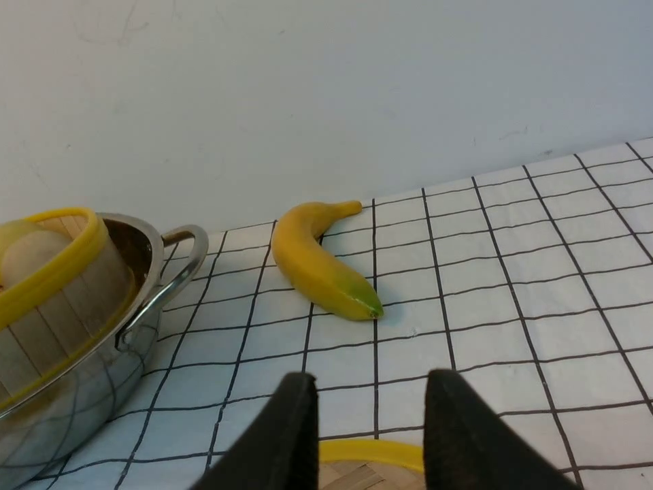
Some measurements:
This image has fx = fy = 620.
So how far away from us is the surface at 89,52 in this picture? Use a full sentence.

The surface at 89,52 is at a depth of 53.0 cm.

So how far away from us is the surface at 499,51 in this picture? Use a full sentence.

The surface at 499,51 is at a depth of 52.3 cm.

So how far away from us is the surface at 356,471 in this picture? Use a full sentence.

The surface at 356,471 is at a depth of 30.9 cm.

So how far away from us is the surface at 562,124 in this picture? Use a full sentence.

The surface at 562,124 is at a depth of 55.7 cm.

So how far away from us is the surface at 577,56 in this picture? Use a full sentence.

The surface at 577,56 is at a depth of 52.5 cm.

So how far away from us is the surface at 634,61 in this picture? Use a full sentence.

The surface at 634,61 is at a depth of 52.6 cm.

